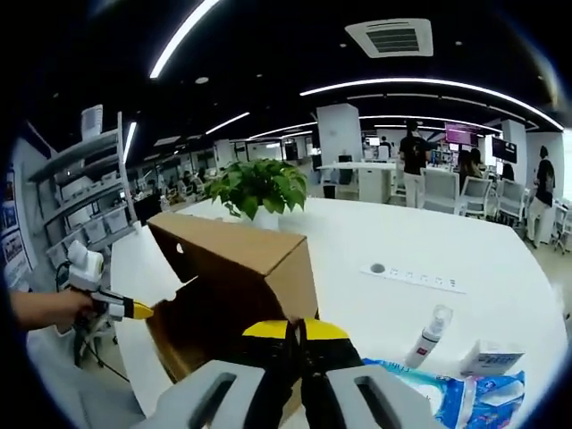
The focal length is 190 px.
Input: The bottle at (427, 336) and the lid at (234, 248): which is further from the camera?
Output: The more distant is the bottle.
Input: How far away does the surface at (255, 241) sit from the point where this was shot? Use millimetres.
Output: Around 108 millimetres.
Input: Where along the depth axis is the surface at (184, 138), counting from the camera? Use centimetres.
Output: Its depth is about 483.5 centimetres.
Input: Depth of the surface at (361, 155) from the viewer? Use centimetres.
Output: 504.7 centimetres, roughly.
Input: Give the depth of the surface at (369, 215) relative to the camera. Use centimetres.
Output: Roughly 80.0 centimetres.
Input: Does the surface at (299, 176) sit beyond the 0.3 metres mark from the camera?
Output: Yes.
